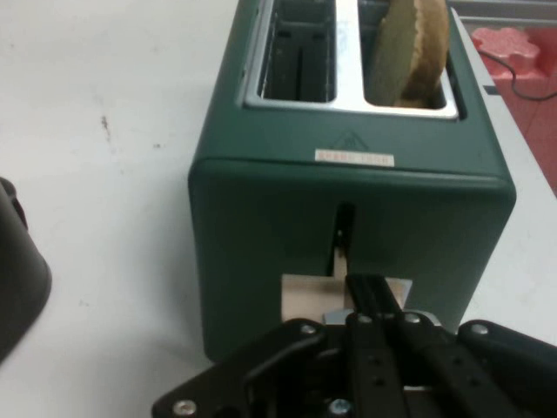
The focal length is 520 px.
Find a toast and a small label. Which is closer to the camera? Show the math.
Toast: pixel (417, 49), depth ≈ 22.3 cm
Small label: pixel (352, 157), depth ≈ 19.7 cm
Compare the depths: 19.7 < 22.3
Answer: small label
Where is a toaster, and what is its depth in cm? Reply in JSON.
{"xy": [260, 244], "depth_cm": 21.3}
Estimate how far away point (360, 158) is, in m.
0.20
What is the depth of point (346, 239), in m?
0.21
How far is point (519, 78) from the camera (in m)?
1.02
